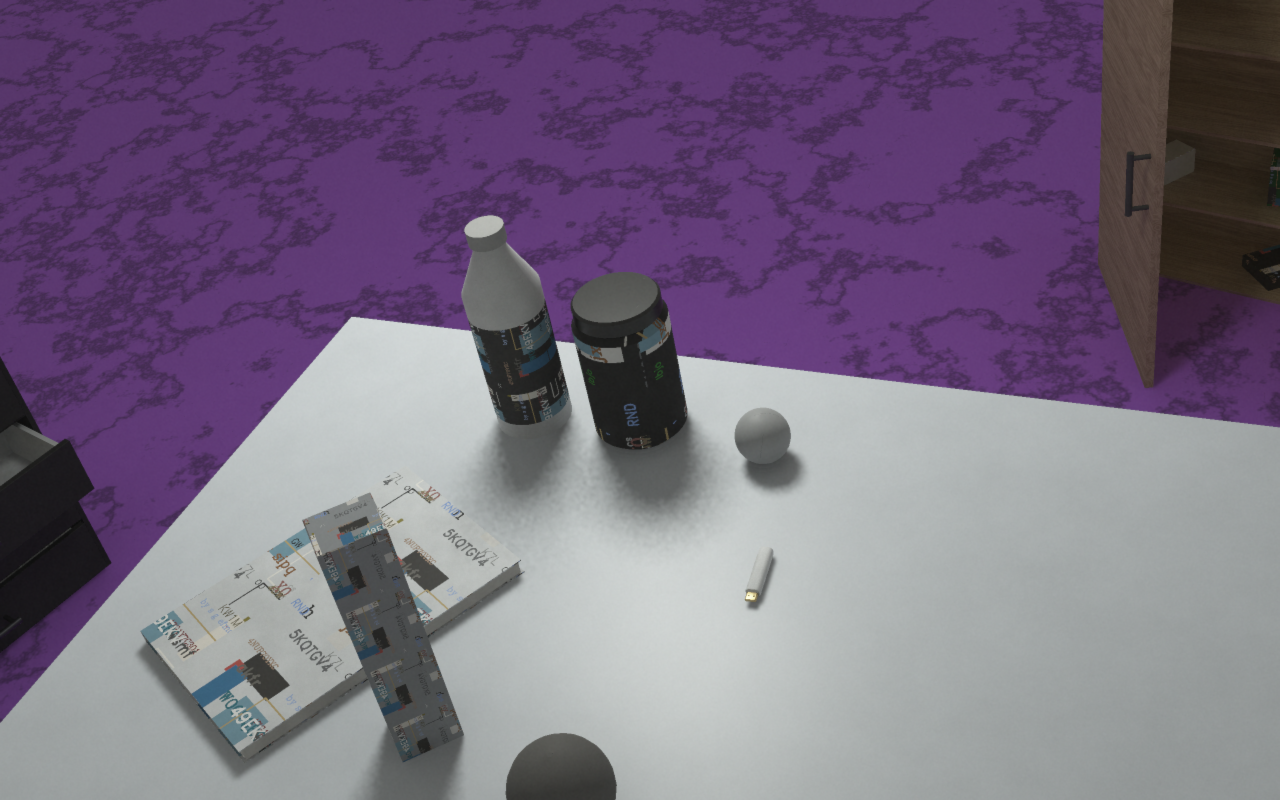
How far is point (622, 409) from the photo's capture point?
1173mm

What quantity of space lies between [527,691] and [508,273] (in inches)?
12.57

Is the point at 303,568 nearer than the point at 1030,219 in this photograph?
Yes

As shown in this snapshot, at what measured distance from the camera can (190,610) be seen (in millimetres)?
1128

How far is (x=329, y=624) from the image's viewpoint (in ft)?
3.58

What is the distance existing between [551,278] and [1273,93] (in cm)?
139.0

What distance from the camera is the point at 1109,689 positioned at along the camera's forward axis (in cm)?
94.9

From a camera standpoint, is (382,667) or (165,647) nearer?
(382,667)

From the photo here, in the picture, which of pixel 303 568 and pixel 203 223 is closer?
pixel 303 568

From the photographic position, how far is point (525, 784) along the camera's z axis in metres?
0.89

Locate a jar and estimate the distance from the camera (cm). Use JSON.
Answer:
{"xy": [628, 360], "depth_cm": 114.2}

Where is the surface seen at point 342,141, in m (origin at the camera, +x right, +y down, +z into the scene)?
(-0.731, -0.635, 3.752)

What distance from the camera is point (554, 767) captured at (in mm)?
892

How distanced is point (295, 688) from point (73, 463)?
1.49 m

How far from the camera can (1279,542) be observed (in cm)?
101.9

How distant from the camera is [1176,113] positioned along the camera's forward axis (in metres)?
2.62

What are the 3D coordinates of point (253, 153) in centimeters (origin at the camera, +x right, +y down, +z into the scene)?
(-95.7, -61.0, 378.3)

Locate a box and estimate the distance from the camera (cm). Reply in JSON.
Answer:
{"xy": [384, 624], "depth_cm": 92.9}

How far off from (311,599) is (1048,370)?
179.8 centimetres
